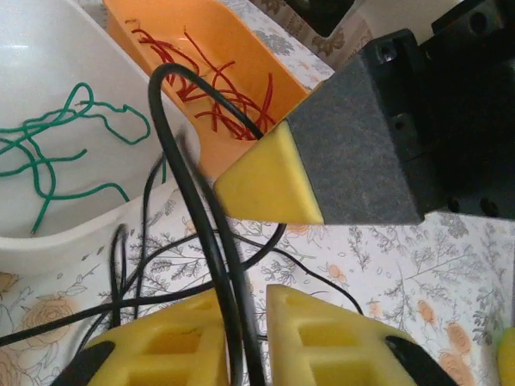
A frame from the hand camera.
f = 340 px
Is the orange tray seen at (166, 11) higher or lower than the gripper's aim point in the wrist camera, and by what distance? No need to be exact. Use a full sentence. In the tool frame, the up-or-down offset from the tool line to the orange tray seen at (166, 11) is 0.08 m up.
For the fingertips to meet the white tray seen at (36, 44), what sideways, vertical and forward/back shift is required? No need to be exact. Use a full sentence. The move that takes the tool tip to the white tray seen at (36, 44), in its own frame, is 0.20 m left, 0.05 m up and 0.27 m forward.
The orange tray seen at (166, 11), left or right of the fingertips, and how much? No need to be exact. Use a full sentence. The off-center distance of the orange tray seen at (166, 11) from the gripper centerline is 0.10 m left.
